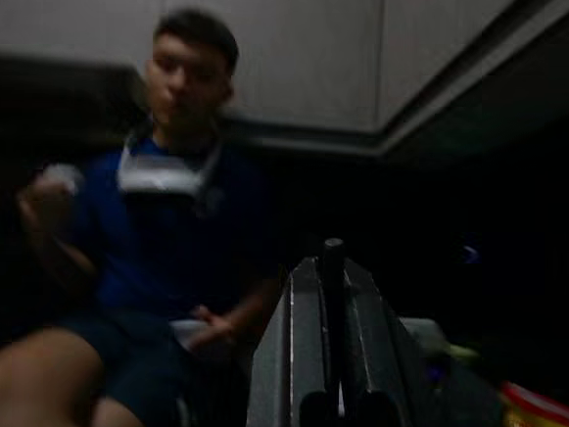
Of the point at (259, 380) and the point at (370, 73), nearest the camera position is the point at (259, 380).
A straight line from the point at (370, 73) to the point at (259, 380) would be 116.2 cm long.
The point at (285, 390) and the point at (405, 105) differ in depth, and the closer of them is the point at (285, 390).
